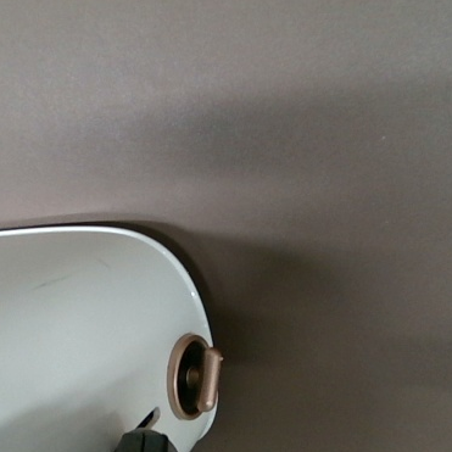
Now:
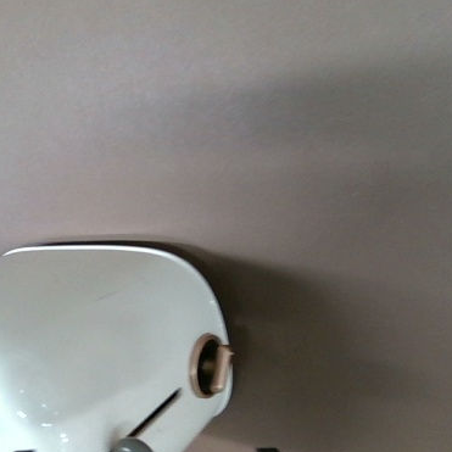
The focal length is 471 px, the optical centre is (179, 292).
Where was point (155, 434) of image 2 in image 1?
out of view
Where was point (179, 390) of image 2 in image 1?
[155, 410]
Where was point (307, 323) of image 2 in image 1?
[316, 317]
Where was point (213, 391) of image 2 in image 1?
[200, 410]
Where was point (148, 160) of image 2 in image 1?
[106, 113]
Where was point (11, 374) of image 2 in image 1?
out of view
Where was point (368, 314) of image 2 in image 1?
[398, 301]
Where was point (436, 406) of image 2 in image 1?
out of view
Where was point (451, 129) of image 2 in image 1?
out of view
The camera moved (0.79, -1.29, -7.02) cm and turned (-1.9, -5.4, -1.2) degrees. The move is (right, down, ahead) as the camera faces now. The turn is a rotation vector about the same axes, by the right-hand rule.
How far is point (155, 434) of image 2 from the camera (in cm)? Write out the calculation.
Same point in image 1: out of view, so can't triangulate
Estimated depth ≈ 25.2 cm
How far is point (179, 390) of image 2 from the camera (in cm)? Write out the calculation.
Same point in image 1: (155, 410)
Lens distortion: small
Without the rotation = (155, 410) rotated by (1.9, 5.4, 1.2) degrees = (197, 393)
Parallax in x = 197 − 179 = 18 px
Pixels from centre = 197 − 179 = 18 px
Depth = (focal length × move right − pixels from centre × move ahead) / parallax = (471 × 0.79 − 18 × (-7.02)) / 18 = (372.09 − (-126.36)) / 18 = 498.45 / 18 = 27.7 cm
